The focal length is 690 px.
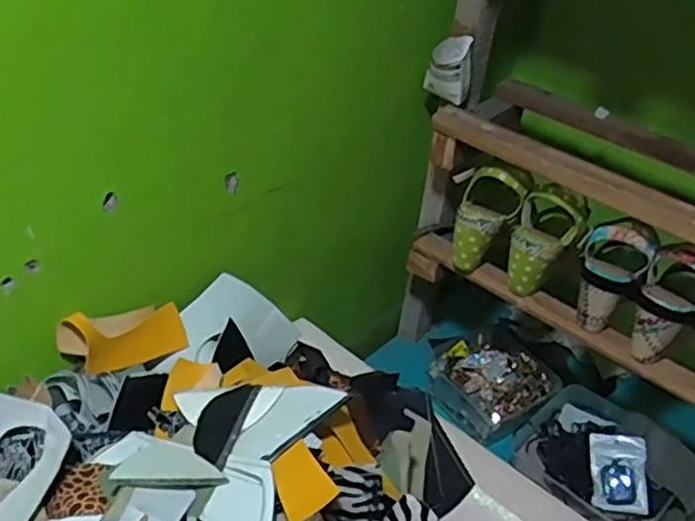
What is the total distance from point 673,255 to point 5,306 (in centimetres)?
68.8

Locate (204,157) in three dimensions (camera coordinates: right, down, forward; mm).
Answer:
(-146, -105, 709)

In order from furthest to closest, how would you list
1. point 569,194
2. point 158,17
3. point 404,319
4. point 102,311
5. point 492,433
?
point 404,319, point 492,433, point 569,194, point 102,311, point 158,17

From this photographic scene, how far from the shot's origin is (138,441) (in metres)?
0.652

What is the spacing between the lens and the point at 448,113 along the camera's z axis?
883mm

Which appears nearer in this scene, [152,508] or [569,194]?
[152,508]

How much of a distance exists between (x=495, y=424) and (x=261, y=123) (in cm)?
54.7

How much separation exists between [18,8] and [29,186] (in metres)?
0.147

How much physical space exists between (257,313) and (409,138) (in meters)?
0.362

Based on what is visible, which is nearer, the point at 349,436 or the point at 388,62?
the point at 349,436

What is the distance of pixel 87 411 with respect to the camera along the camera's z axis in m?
0.663

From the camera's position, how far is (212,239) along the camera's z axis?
30.59 inches

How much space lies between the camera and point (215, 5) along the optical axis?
0.627 m

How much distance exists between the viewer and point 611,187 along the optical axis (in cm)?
78.7

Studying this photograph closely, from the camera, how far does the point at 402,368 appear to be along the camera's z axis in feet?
3.915

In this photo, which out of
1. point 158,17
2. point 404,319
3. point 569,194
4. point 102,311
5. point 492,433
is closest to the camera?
point 158,17

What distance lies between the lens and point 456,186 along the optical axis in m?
0.963

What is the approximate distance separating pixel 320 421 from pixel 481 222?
34.8cm

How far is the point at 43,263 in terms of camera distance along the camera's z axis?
2.030 feet

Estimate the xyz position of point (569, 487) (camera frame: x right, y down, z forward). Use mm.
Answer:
(285, 291, 891)

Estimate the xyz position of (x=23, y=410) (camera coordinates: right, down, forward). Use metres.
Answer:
(-0.297, 0.137, 0.637)

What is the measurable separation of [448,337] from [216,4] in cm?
72.6
